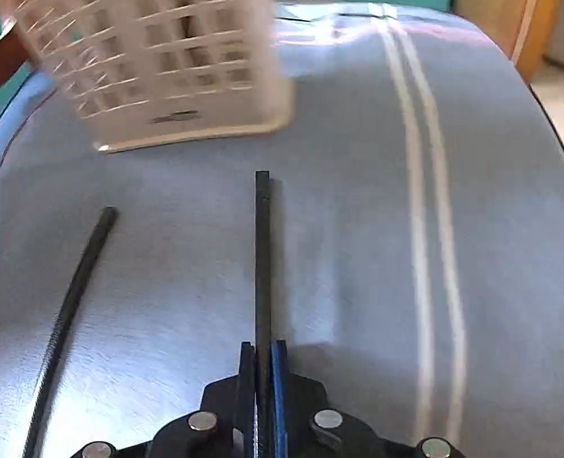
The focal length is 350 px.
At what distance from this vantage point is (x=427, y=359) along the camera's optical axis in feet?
0.373

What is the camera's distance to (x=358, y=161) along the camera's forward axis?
17.0 centimetres

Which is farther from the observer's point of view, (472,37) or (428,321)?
(472,37)

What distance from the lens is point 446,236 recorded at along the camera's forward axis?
14.2 cm

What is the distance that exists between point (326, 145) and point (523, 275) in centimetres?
11.6

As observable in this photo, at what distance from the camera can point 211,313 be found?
13.8cm

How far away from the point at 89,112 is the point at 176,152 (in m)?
0.065

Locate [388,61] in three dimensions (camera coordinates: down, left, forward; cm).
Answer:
(-11.4, -7.2, 20.7)

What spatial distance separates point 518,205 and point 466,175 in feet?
0.100

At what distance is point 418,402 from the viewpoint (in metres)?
0.105

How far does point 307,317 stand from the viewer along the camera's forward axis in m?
0.131

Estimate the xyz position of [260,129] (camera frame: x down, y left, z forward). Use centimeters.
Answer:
(-5.7, 1.2, 19.4)

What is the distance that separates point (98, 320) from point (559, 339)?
0.204m

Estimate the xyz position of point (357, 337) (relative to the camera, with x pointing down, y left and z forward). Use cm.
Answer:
(4.0, -2.9, 12.4)

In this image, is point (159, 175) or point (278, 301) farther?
point (159, 175)

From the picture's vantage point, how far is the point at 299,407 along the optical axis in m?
0.083

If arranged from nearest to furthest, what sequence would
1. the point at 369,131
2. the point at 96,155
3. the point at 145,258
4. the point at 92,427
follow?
the point at 92,427 → the point at 145,258 → the point at 369,131 → the point at 96,155

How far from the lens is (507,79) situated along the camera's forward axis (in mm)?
185

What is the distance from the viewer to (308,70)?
8.67 inches

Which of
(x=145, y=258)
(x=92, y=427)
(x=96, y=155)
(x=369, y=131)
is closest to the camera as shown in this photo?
(x=92, y=427)

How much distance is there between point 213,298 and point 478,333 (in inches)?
4.30

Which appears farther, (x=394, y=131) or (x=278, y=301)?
(x=394, y=131)

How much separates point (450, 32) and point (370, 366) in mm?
261
